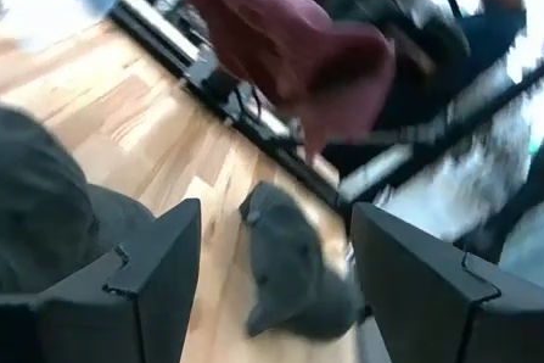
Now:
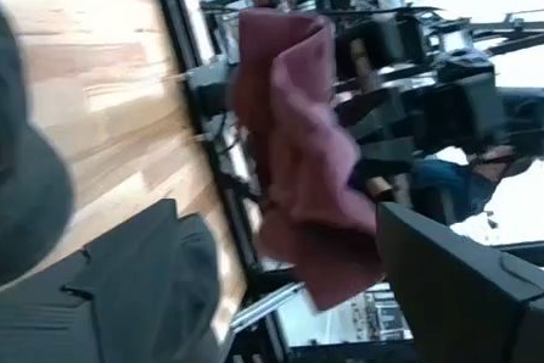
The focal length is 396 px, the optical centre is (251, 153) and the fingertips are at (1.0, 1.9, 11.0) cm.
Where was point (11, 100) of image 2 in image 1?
[65, 167]
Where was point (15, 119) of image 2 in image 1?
[77, 180]
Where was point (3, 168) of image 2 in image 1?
[91, 221]
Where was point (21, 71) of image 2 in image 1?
[58, 145]
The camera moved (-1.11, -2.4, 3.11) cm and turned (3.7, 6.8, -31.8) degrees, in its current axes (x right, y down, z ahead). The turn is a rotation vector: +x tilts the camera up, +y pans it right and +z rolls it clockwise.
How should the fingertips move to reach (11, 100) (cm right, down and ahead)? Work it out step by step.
Match in image 1: (65, 167)
Lens distortion: small
Corrected for the turn = (65, 167) rotated by (-3.7, -6.8, 31.8) degrees = (22, 73)
Disparity in y = 73 − 100 = -27 px
Pixels from centre = 73 − 153 = -80 px
Depth = (focal length × move down − pixels from centre × move ahead) ÷ disparity = (396 × (-2.4) − (-80) × 3.11) ÷ (-27) = (-950.4 − (-248.8)) ÷ (-27) = -701.6 ÷ (-27) = 26.0 cm
Right of the camera = (x − centre x) × depth ÷ focal length = (11 − 251) × 26.0 ÷ 396 = -15.8 cm
Down from the camera = (y − centre y) × depth ÷ focal length = (100 − 153) × 26.0 ÷ 396 = -3.5 cm
Offset = (right, down, depth) − fingertips = (-15.8, -3.5, 26.0) − (1.0, 1.9, 11.0) = (-16.8, -5.4, 15.0) cm
Would closing now pinch that exact spot? no
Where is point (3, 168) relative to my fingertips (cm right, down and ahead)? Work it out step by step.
Match in image 1: (91, 221)
Lens distortion: small
Corrected for the turn = (91, 221) rotated by (-3.7, -6.8, 31.8) degrees = (14, 136)
Disparity in y = 136 − 168 = -32 px
Pixels from centre = 136 − 153 = -17 px
Depth = (focal length × move down − pixels from centre × move ahead) ÷ disparity = (396 × (-2.4) − (-17) × 3.11) ÷ (-32) = (-950.4 − (-52.87)) ÷ (-32) = -897.53 ÷ (-32) = 28.0 cm
Right of the camera ≈ -17.8 cm
Down from the camera ≈ 1.1 cm
Offset = (right, down, depth) − fingertips = (-17.8, 1.1, 28.0) − (1.0, 1.9, 11.0) = (-18.8, -0.8, 17.0) cm
Would closing now pinch that exact spot? no
